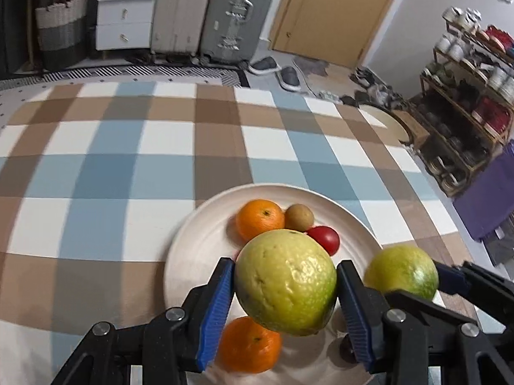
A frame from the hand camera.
Query: would the plate at x=310, y=377 travel farther from the camera or closer to it on its way to the yellow-green fruit at x=284, y=274?
Result: Closer.
Query: Hey, can you tell me whether the yellow-green fruit at x=284, y=274 is closer to the camera or farther from it than the brown fruit at x=298, y=215?
Result: Closer.
Query: Against the yellow-green fruit at x=284, y=274, is the red tomato at x=324, y=236 nearer to or farther from the camera? Reply closer or farther.
Result: Farther.
Query: Would the yellow-green fruit at x=284, y=274 turn out too wide for fingers spreading to 3 centimetres?
Result: Yes.
Query: From what you can see on screen, is the brown fruit at x=298, y=215 up or down from the yellow-green fruit at x=284, y=274?
Result: Up.
Query: In the image, to move the plate at x=310, y=377 to the red tomato at x=324, y=236, is the direction down or up?
Result: Up.
